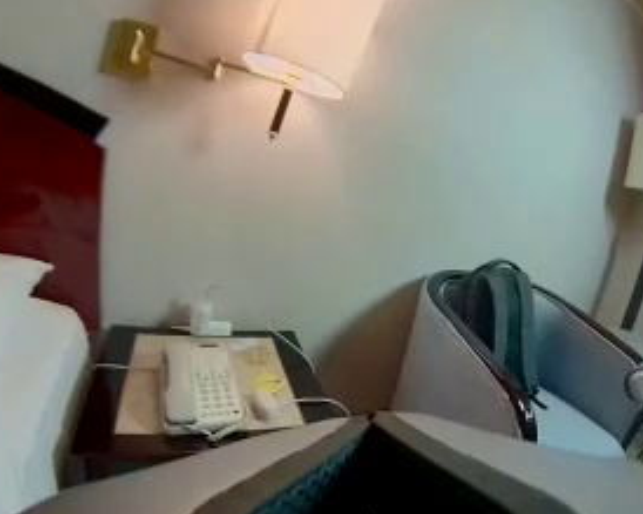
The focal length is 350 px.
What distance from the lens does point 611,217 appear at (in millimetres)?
1530

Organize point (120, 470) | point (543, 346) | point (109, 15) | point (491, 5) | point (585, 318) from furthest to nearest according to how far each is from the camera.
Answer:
point (543, 346)
point (585, 318)
point (491, 5)
point (109, 15)
point (120, 470)

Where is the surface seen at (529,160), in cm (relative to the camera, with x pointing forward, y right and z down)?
(120.1, 80.0, -37.3)

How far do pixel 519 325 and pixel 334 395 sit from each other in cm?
68.7

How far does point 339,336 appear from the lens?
1.17m

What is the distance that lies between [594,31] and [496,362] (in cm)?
151.7

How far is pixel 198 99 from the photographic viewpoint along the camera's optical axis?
806 mm

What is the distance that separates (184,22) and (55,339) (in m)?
0.76

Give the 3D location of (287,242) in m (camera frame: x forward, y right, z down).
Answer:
(1.001, -0.096, -0.039)

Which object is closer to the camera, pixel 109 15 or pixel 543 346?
pixel 109 15

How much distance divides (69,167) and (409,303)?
1.08 metres

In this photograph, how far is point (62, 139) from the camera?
2.364ft

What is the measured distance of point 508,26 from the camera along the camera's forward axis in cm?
98.5

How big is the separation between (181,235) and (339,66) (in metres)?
0.56

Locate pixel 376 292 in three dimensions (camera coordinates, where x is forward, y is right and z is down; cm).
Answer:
(115.7, 17.9, 11.7)

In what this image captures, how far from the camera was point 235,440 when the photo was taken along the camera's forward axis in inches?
24.72

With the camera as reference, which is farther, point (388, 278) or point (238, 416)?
point (388, 278)

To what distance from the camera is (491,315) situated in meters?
0.98

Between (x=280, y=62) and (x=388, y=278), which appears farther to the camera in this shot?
(x=388, y=278)

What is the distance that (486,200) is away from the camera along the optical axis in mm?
1190

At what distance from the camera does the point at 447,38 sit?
3.079ft

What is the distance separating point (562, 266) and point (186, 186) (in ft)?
5.36

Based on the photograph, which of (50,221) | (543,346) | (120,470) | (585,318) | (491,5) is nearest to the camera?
(120,470)
